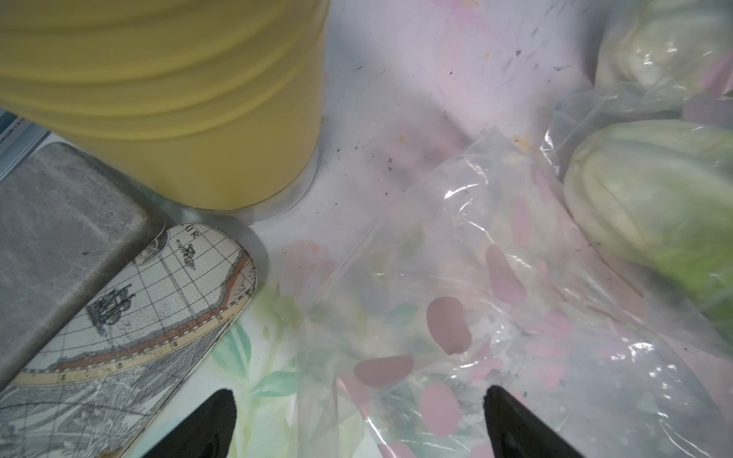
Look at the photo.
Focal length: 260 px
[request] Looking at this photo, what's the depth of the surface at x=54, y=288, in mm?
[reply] Close to 128 millimeters.
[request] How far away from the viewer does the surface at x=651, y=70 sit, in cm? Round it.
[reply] Roughly 19 centimeters.
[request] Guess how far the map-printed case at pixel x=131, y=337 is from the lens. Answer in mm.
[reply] It's roughly 130 millimeters from the lens.
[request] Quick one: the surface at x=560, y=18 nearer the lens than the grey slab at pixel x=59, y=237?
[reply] No.
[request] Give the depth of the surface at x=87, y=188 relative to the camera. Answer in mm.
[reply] The depth is 137 millimeters.
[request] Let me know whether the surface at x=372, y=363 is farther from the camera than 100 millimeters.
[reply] Yes.
